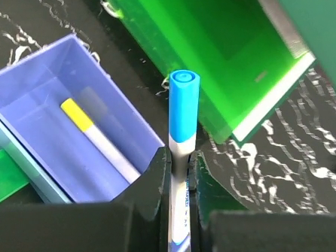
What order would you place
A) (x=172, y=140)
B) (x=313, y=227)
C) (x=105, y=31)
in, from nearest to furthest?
(x=313, y=227), (x=172, y=140), (x=105, y=31)

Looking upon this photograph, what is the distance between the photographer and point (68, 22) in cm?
28.7

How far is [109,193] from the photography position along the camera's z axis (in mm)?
265

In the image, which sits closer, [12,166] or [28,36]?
[12,166]

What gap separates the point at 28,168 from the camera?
202 mm

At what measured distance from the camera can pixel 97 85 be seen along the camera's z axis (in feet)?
0.75

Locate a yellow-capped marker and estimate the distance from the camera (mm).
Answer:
(99, 138), 267 mm

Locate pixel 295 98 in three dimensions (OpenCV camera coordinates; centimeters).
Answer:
(18.7, -4.1, 41.7)

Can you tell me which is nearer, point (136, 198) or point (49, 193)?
point (136, 198)

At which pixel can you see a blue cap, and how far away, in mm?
(183, 112), 121 mm

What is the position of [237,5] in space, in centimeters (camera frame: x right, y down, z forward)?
(9.5, -16.5, 39.1)

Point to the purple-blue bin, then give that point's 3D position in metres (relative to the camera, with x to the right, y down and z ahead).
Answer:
(34,90), at (-0.113, -0.031, 0.257)

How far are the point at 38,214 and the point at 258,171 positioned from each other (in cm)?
34.5

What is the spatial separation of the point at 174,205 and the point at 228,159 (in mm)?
187

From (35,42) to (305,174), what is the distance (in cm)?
35.9

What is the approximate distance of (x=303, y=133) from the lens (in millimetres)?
407

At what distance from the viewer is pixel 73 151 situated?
0.854 ft

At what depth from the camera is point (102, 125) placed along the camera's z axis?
27.0 cm

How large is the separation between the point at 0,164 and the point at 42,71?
0.08 m

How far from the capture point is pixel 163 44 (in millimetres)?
328
